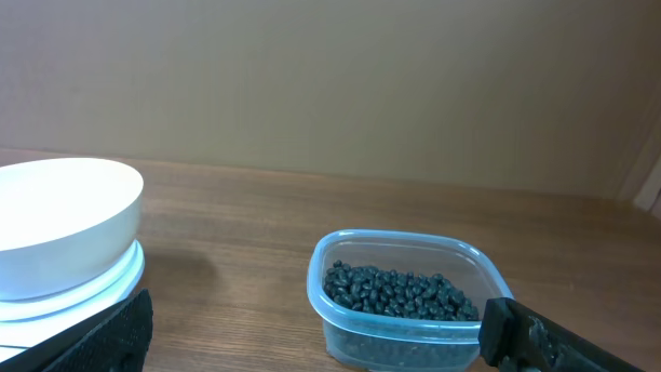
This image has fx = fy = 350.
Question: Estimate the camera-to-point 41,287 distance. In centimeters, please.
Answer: 25.8

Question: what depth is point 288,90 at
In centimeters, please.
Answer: 57.5

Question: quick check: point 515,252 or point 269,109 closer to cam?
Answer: point 515,252

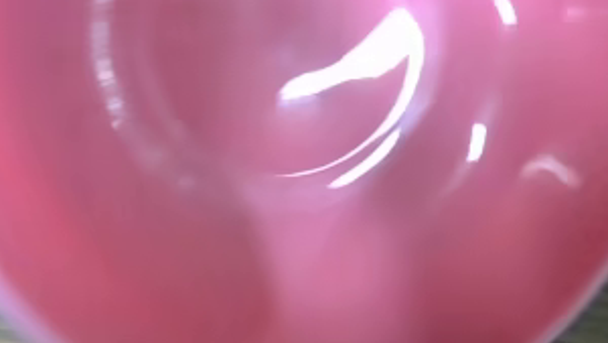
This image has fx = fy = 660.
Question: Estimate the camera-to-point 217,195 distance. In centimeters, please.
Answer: 9.8

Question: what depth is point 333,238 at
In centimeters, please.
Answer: 9.5

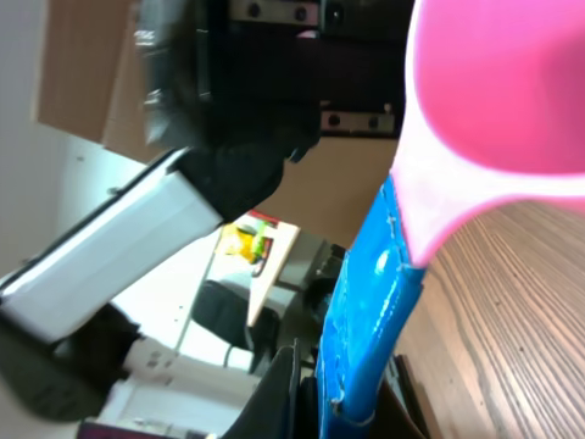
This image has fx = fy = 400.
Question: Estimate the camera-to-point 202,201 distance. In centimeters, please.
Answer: 27.0

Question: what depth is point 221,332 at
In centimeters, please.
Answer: 268.3

